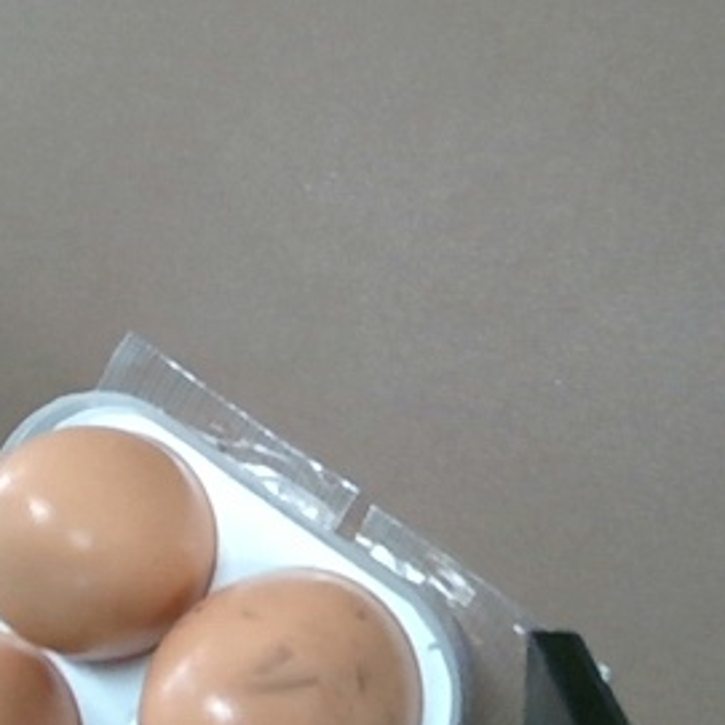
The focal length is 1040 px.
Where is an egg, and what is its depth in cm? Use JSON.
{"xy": [92, 523], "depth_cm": 17.6}
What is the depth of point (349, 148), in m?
0.24
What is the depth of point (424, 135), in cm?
24.0
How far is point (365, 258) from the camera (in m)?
0.24
